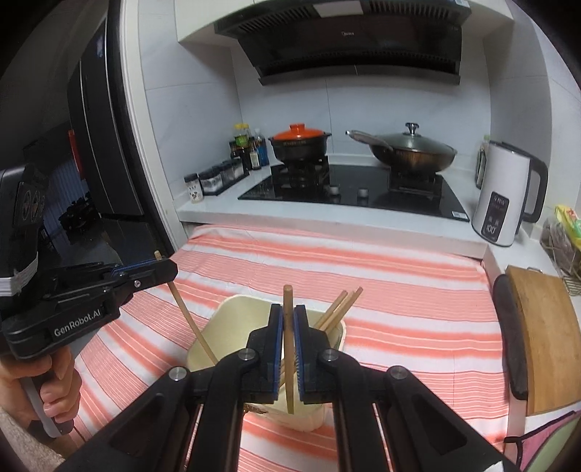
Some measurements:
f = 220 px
Say the depth of the spot at column 264, row 336. (in centimetres) Tell me briefly.
Close to 9.2 cm.
The spot at column 264, row 336 and the spot at column 470, row 214: distance in centimetres? Tell me briefly.
Straight line: 70.6 cm.
Is the spot at column 303, row 300 located more distant from the camera compared to the spot at column 238, row 206?
No.
what is the distance from camera to the spot at column 381, row 100 minus the distance to the spot at column 209, row 288
(in centimetres) Tell me briefly.
About 30.1 cm.
distance camera the spot at column 221, row 162
(in centimetres) Answer in a sentence.
I'd estimate 100.9 cm.
What depth does the camera see the spot at column 470, row 214 at in centimetres? Tell me briefly.
Around 49.7 cm.
